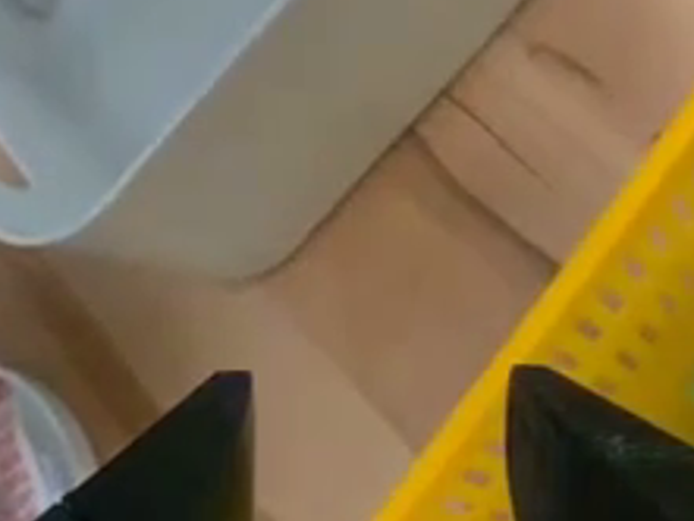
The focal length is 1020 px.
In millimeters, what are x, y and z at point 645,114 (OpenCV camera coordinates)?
(69, -34, 240)

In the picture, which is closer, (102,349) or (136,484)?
(136,484)

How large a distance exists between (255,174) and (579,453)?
148mm

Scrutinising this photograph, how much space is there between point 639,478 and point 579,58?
0.185m

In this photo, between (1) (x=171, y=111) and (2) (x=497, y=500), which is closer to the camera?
(2) (x=497, y=500)

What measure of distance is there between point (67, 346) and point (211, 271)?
68 mm

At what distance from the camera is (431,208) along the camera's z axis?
0.256m

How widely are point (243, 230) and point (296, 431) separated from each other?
0.179 feet

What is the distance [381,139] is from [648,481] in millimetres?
180

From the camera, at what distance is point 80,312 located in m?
0.294

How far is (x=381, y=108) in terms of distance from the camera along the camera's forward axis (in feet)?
0.794

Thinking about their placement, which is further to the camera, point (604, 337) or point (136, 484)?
point (604, 337)

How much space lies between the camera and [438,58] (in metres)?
0.244

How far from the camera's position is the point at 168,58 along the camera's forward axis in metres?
0.299

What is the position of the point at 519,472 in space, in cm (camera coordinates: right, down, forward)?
(1.8, 2.2, 10.7)

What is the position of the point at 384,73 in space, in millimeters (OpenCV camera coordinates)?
(8, -42, 231)

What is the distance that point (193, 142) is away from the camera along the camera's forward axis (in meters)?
0.200

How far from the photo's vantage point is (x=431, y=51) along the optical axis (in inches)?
9.42

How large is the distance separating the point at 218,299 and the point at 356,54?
88 mm

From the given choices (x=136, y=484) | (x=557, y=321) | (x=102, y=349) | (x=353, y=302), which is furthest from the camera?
(x=102, y=349)

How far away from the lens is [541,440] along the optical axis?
98 mm

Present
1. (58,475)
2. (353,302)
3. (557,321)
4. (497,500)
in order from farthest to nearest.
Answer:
(353,302)
(58,475)
(497,500)
(557,321)

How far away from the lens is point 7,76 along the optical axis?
0.943 feet
